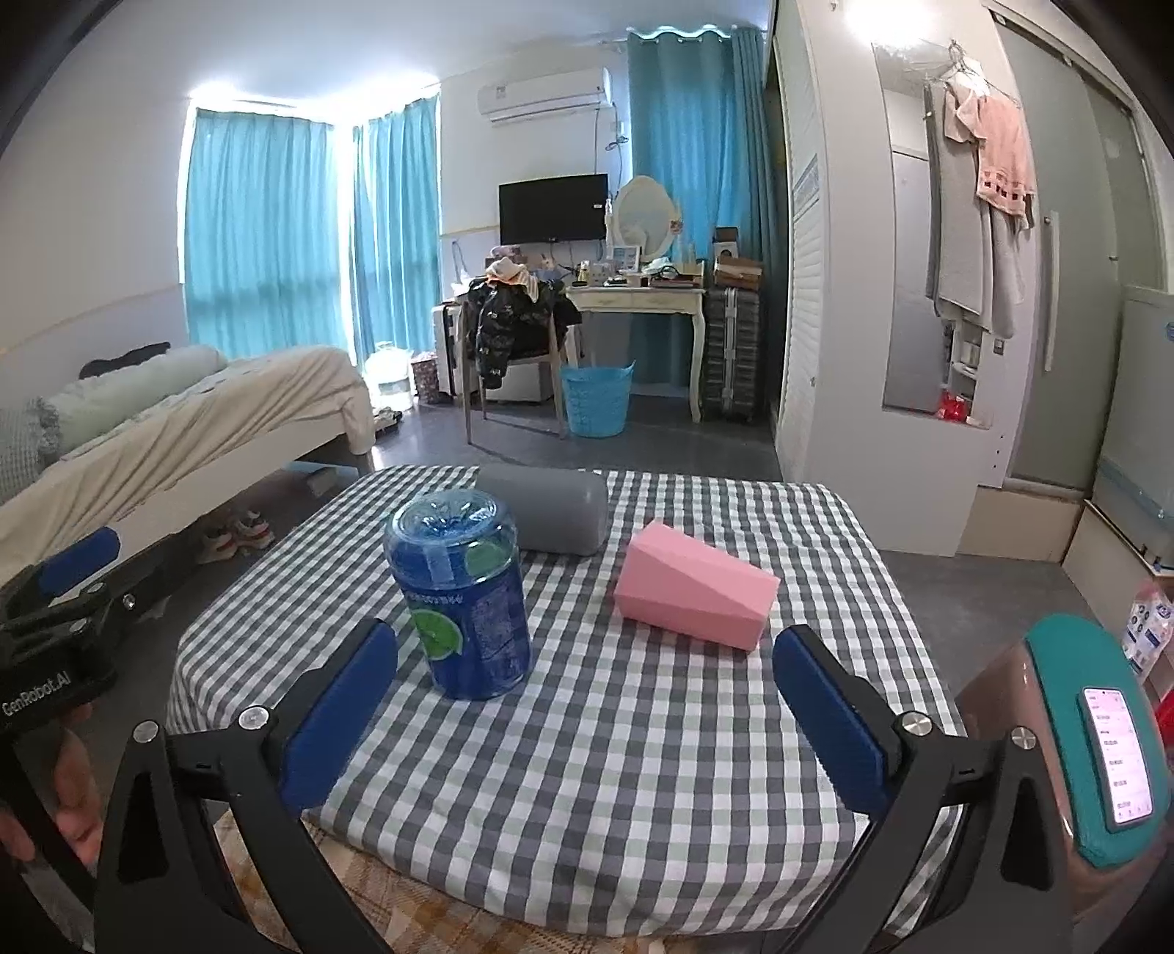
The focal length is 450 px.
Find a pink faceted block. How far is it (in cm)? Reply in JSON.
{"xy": [679, 584], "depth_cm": 26.6}
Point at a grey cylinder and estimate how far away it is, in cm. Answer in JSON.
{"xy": [560, 508], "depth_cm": 34.9}
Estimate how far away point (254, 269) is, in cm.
223.4
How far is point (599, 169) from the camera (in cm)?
226.8
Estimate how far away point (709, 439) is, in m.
2.153
